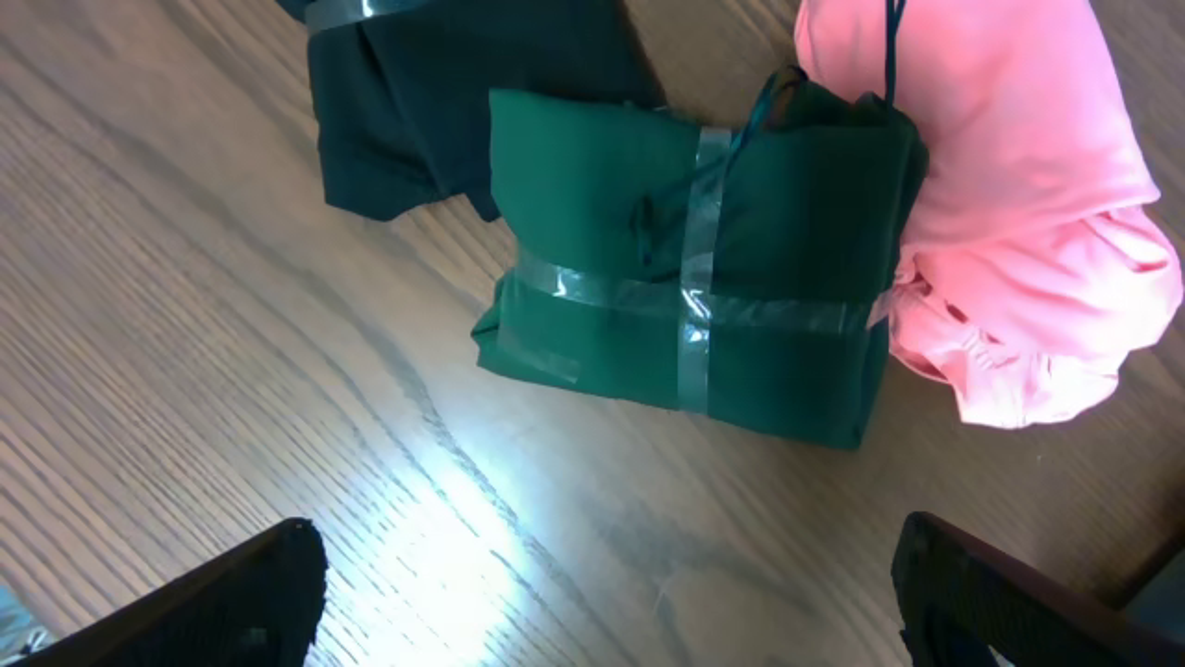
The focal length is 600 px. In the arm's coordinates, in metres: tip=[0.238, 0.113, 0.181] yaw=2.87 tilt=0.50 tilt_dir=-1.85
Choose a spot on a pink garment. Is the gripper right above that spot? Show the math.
Pink garment: pixel (1034, 293)
Going straight down, the gripper lands at: (592, 421)
Error right in the image ≈ 0.174 m
Error up in the image ≈ 0.058 m
Image right, in the arm's axes = (cos(yaw), sin(yaw)) = (cos(2.87), sin(2.87)) = (-0.963, 0.268)
Image up, in the arm's axes = (-sin(yaw), cos(yaw)) = (-0.268, -0.963)
Move = error right × image right + error up × image up = 0.174 × (-0.963, 0.268) + 0.058 × (-0.268, -0.963) = (-0.183, -0.009) m
New position = tip + move = (0.238, 0.113) + (-0.183, -0.009) = (0.055, 0.104) m
Length of the move = √((-0.183)² + (-0.009)²) = 0.183 m
Lined up (within 0.02 m)? 0.183 ≥ 0.02, so no
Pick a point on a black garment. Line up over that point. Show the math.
Black garment: pixel (410, 65)
Going straight down, the gripper lands at: (592, 421)
Error right in the image ≈ -0.077 m
Error up in the image ≈ 0.149 m
Image right, in the arm's axes = (cos(yaw), sin(yaw)) = (cos(2.87), sin(2.87)) = (-0.963, 0.268)
Image up, in the arm's axes = (-sin(yaw), cos(yaw)) = (-0.268, -0.963)
Move = error right × image right + error up × image up = -0.077 × (-0.963, 0.268) + 0.149 × (-0.268, -0.963) = (0.034, -0.164) m
New position = tip + move = (0.238, 0.113) + (0.034, -0.164) = (0.272, -0.051) m
Length of the move = √(0.034² + (-0.164)²) = 0.167 m
Lined up before moving (within 0.02 m)? 0.167 ≥ 0.02, so no
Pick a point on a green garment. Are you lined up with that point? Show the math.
Green garment: pixel (824, 176)
Going straight down, the gripper lands at: (592, 421)
Error right in the image ≈ 0.084 m
Error up in the image ≈ 0.098 m
Image right, in the arm's axes = (cos(yaw), sin(yaw)) = (cos(2.87), sin(2.87)) = (-0.963, 0.268)
Image up, in the arm's axes = (-sin(yaw), cos(yaw)) = (-0.268, -0.963)
Move = error right × image right + error up × image up = 0.084 × (-0.963, 0.268) + 0.098 × (-0.268, -0.963) = (-0.107, -0.072) m
New position = tip + move = (0.238, 0.113) + (-0.107, -0.072) = (0.131, 0.041) m
Length of the move = √((-0.107)² + (-0.072)²) = 0.129 m
Lined up (within 0.02 m)? 0.129 ≥ 0.02, so no
